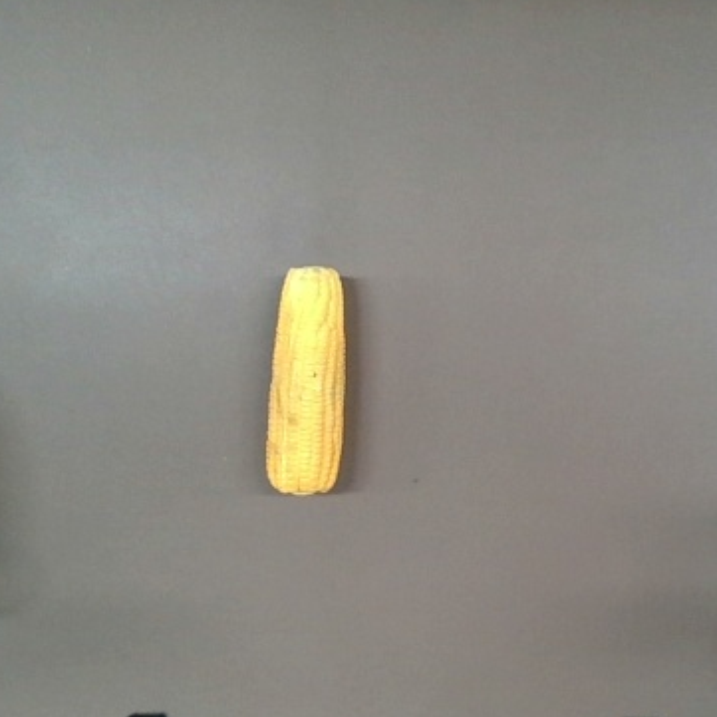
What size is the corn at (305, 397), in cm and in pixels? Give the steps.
Real span ≈ 15.2 cm
Edges: (302, 494), (311, 267)
Span in pixels = √((311 - 302)² + (494 - 267)²) = 227 px
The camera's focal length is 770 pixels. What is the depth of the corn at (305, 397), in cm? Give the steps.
Distance = focal length · real span / span in pixels = 770 · 15.2 / 227 = 51.6 cm
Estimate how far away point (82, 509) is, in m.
0.57
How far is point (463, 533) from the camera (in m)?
0.57
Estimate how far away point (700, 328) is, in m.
0.55
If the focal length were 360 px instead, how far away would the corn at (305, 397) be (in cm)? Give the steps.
Distance = focal length · real span / span in pixels = 360 · 15.2 / 227 = 24.1 cm
